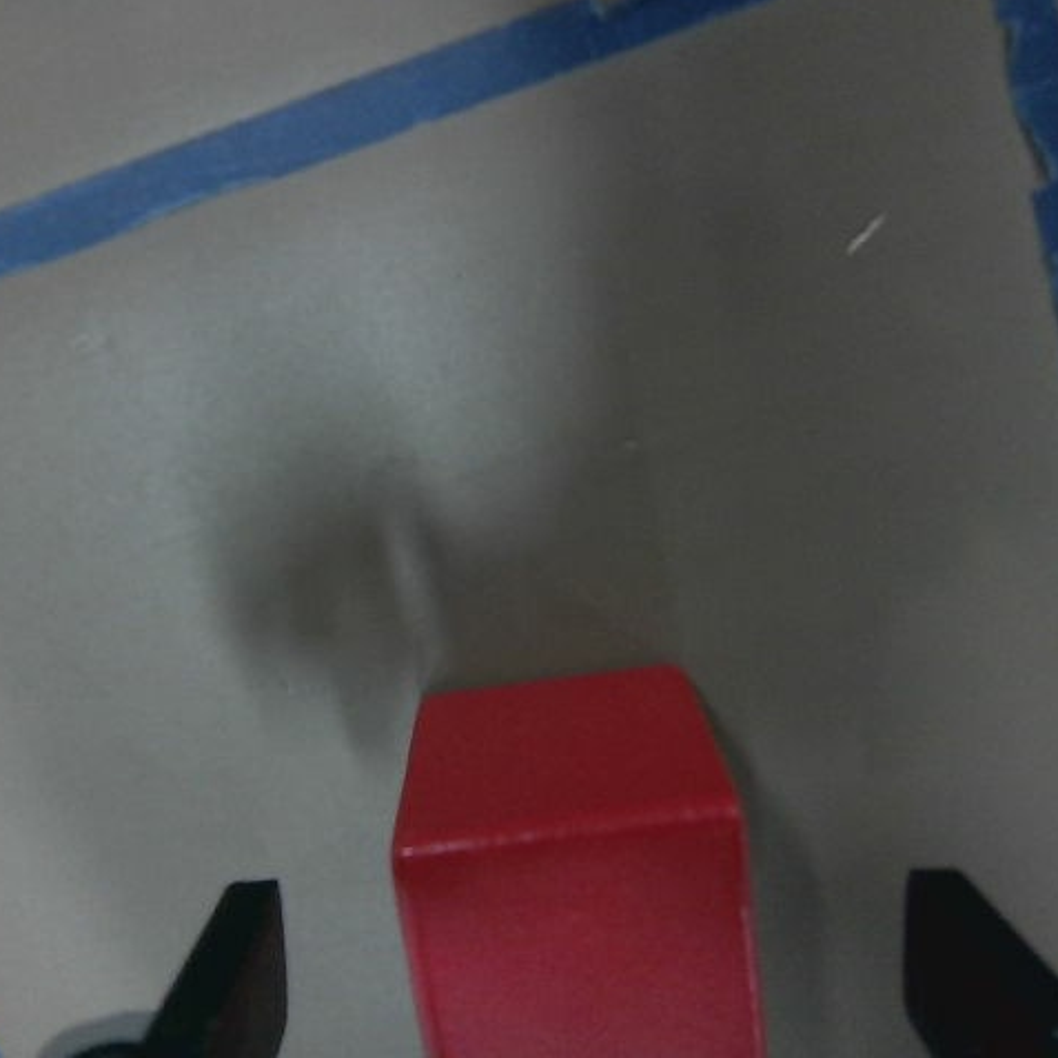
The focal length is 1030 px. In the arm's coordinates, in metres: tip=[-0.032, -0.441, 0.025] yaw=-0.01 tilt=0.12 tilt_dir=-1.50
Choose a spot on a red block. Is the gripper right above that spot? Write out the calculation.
Red block: pixel (573, 859)
Going straight down, the gripper lands at: (587, 898)
Offset right in the picture ~ -0.003 m
Offset up in the picture ~ 0.016 m
Picture right, in the arm's axes = (cos(yaw), sin(yaw)) = (cos(-0.01), sin(-0.01)) = (1.000, -0.010)
Picture up, in the arm's axes = (-sin(yaw), cos(yaw)) = (0.010, 1.000)
Move = offset right * picture right + offset up * picture up = -0.003 * (1.000, -0.010) + 0.016 * (0.010, 1.000) = (-0.003, 0.016) m
Goal = tip + move = (-0.032, -0.441) + (-0.003, 0.016) = (-0.035, -0.425) m
Length of the move = sqrt((-0.003)**2 + 0.016**2) = 0.016 m
Lined up (within 0.02 m)? 0.016 < 0.02, so yes
